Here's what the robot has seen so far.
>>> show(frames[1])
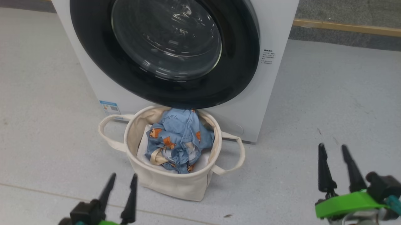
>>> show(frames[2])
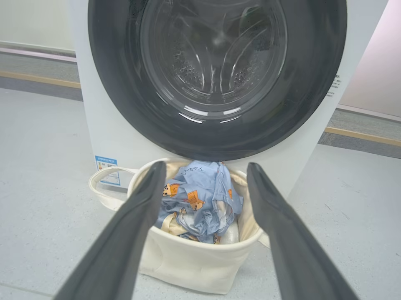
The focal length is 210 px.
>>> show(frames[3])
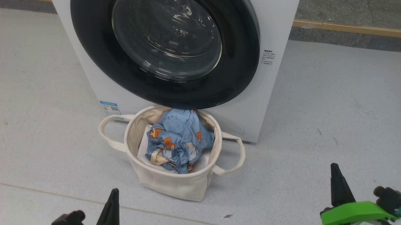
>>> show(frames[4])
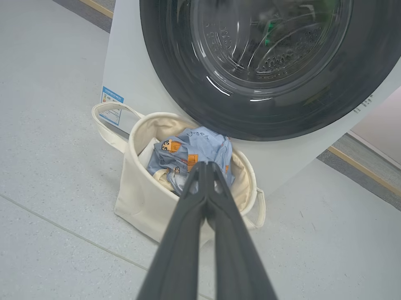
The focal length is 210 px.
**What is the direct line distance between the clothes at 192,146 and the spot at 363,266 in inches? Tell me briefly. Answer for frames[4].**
It comes to 34.8 in.

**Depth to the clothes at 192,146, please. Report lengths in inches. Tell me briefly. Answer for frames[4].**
About 18.8 in.

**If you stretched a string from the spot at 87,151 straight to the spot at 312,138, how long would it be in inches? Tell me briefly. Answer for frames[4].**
Roughly 24.8 in in a straight line.

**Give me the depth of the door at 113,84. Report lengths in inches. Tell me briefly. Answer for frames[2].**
Somewhere near 18.0 in.

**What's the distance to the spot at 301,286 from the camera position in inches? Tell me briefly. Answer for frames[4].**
It's 24.1 in away.

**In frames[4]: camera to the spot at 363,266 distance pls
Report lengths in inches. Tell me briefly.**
I'd estimate 30.7 in.

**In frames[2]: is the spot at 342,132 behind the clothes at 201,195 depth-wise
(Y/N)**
Y

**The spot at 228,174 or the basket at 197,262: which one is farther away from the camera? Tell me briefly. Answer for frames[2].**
The spot at 228,174 is the farther one.

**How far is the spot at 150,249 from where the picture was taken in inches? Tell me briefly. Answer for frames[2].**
About 17.6 in.

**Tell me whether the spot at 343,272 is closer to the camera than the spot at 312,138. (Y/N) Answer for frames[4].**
N

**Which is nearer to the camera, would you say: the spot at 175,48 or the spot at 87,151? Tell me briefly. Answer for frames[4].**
The spot at 175,48 is closest.

